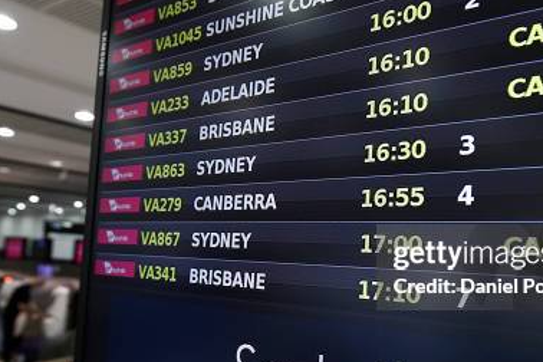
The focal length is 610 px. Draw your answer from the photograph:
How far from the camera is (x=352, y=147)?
1001 millimetres

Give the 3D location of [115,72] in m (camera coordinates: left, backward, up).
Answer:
(0.40, -1.55, 0.28)

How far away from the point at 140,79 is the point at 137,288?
50 centimetres

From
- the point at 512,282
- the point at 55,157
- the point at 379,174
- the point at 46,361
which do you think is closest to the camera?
the point at 512,282

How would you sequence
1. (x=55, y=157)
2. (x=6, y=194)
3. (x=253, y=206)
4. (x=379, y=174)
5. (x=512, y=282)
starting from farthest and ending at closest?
(x=6, y=194) → (x=55, y=157) → (x=253, y=206) → (x=379, y=174) → (x=512, y=282)

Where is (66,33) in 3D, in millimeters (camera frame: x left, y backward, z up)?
(1686, -5055, 1217)

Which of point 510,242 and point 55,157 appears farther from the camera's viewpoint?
point 55,157

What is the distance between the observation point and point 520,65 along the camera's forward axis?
820mm

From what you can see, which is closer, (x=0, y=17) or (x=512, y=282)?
(x=512, y=282)

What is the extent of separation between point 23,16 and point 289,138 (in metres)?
4.25

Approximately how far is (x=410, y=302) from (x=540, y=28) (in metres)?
0.42

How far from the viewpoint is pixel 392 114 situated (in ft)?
3.13

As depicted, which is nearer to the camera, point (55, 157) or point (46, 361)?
point (46, 361)

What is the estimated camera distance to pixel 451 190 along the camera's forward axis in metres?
0.86

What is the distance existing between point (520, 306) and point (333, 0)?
618 millimetres

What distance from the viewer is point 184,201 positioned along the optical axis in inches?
50.8

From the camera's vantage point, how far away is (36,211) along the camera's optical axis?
30.2 metres

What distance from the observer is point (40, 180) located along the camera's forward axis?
1601 centimetres

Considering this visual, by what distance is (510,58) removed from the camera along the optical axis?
32.7 inches

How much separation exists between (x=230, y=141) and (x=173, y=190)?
194 millimetres

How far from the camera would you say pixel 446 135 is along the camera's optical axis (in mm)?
880

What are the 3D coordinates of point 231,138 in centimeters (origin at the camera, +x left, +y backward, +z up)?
(8, -122, 9)

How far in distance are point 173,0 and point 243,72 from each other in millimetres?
340
